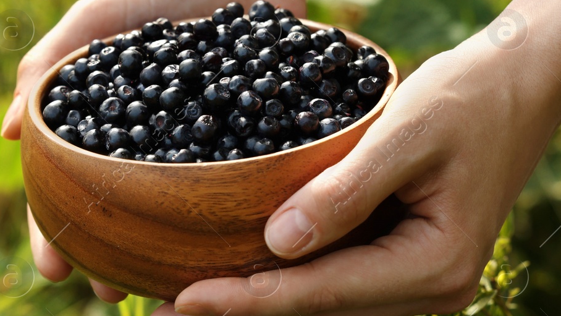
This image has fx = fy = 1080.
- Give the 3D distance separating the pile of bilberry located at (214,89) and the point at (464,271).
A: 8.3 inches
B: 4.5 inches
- B
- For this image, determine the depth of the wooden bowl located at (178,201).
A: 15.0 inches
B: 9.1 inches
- A
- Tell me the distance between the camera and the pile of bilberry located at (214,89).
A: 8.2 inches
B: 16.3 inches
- B
